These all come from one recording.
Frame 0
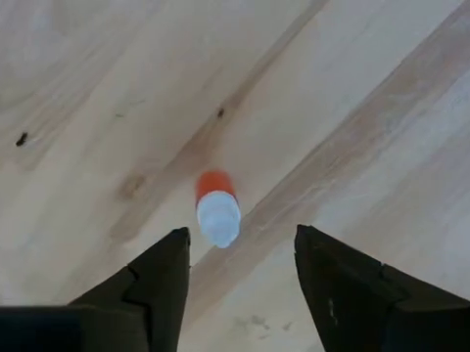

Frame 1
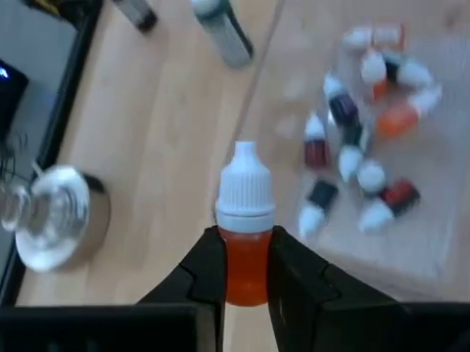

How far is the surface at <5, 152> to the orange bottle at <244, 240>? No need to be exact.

250cm

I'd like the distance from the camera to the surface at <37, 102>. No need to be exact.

206cm

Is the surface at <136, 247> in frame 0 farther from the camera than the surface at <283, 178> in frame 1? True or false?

False

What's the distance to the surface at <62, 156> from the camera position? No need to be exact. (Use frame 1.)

43cm

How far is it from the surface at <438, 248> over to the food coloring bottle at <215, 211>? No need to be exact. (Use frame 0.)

14cm

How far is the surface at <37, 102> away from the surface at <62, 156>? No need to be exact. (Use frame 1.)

203cm

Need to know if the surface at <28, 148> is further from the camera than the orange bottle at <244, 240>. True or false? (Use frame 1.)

True

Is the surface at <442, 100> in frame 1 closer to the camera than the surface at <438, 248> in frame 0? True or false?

False

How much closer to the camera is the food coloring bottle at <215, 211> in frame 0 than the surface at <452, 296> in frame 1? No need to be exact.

9cm

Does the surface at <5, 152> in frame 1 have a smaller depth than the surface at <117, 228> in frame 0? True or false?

False

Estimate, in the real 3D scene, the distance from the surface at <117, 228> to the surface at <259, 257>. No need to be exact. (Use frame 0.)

8cm

